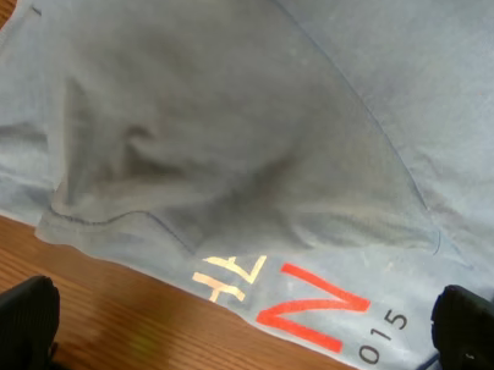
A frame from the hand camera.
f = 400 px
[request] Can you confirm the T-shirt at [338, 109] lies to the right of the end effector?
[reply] Yes.
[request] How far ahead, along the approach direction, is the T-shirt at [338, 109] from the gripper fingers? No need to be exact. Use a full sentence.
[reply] The fingertips would draw even with the T-shirt at [338, 109] after a forward move of 10 cm.
